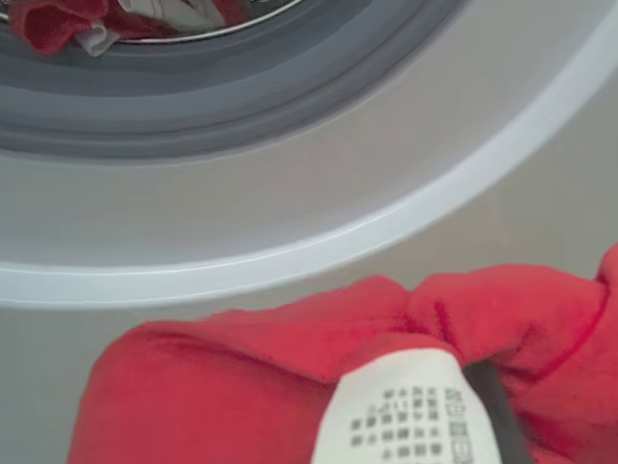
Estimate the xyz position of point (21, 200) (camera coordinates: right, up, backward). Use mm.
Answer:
(-119, 11, -245)

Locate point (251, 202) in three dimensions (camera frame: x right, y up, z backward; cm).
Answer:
(-2.6, 1.3, -25.7)

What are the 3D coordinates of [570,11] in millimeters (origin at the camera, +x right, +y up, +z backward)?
(112, 97, -203)

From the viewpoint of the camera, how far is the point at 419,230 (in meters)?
0.259

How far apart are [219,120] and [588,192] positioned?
7.91 inches

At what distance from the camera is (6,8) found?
263 millimetres

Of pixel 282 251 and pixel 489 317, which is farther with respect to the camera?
pixel 282 251

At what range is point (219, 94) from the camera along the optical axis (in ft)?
0.723

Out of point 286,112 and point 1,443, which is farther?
point 1,443

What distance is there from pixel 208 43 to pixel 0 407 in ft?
0.765

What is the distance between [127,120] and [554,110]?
187 millimetres

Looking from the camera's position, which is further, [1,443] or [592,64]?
[1,443]

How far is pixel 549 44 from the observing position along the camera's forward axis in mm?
212

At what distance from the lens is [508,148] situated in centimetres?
23.8

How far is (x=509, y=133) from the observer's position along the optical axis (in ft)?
0.776

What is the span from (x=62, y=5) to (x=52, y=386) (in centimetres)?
19.6

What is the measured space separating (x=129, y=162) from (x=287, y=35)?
86 millimetres

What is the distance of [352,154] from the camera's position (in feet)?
0.802

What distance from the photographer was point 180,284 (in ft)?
0.895

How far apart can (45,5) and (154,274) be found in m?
0.125

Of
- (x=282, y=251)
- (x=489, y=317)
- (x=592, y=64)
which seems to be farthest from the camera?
(x=282, y=251)

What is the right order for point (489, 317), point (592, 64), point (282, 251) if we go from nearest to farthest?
point (489, 317)
point (592, 64)
point (282, 251)

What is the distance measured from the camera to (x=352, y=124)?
0.768 ft
